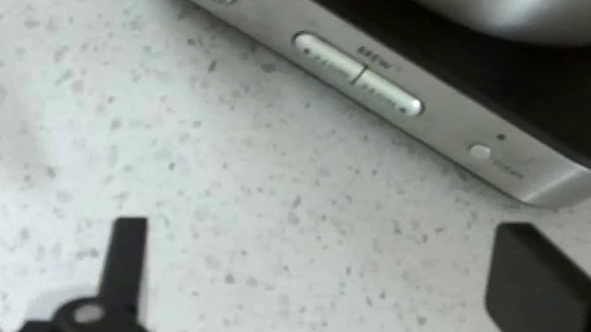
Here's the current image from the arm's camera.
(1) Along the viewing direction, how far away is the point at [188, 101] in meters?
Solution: about 0.216 metres
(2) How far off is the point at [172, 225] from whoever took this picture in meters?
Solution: about 0.199 metres
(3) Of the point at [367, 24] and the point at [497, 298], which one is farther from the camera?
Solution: the point at [367, 24]
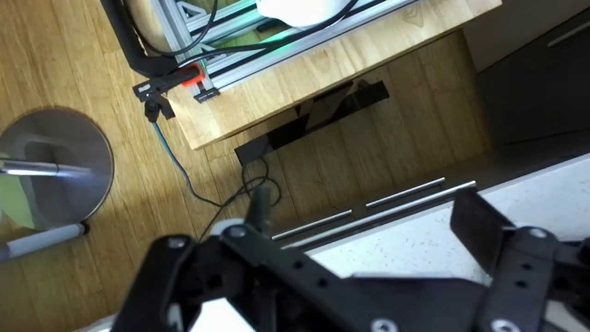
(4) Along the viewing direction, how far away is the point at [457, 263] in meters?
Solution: about 0.456 metres
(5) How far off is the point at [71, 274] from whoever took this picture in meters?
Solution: about 1.416 metres
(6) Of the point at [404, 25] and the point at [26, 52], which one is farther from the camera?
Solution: the point at [26, 52]
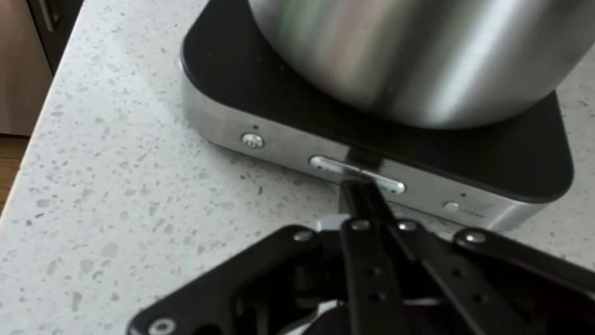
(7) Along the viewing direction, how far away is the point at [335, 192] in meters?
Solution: about 0.189 metres
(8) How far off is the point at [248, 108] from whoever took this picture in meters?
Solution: about 0.158 metres
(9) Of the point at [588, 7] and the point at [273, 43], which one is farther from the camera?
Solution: the point at [273, 43]
